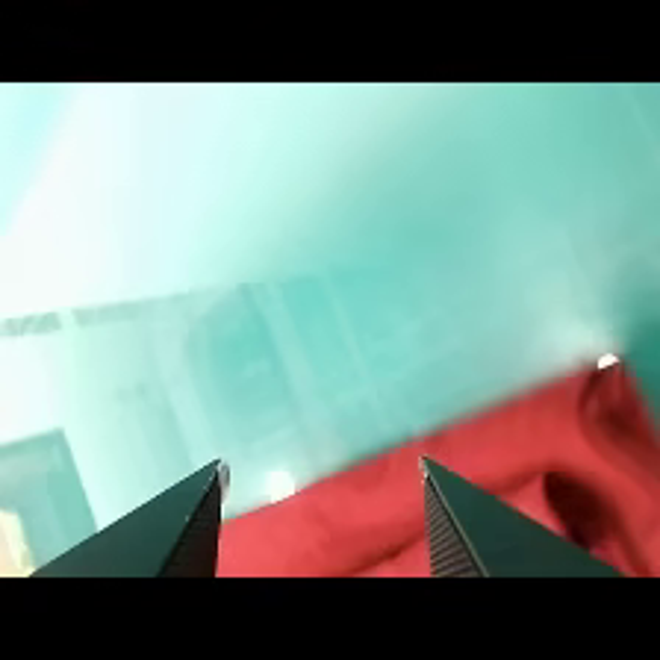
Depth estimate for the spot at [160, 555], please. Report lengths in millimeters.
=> About 121 millimeters from the camera.
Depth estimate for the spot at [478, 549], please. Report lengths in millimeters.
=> Its depth is about 123 millimeters.
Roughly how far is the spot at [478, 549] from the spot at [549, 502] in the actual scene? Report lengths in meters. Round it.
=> About 0.17 meters.
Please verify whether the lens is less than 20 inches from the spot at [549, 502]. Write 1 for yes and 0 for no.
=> 1
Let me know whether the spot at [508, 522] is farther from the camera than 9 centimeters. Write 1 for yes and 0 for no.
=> 1
